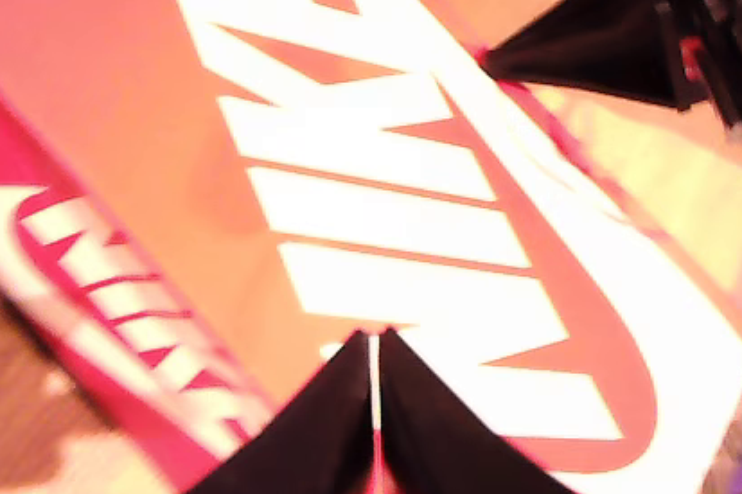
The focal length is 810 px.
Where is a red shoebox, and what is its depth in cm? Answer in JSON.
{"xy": [203, 124], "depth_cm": 29.4}
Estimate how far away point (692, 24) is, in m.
0.326
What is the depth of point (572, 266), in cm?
34.6
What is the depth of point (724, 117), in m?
0.305
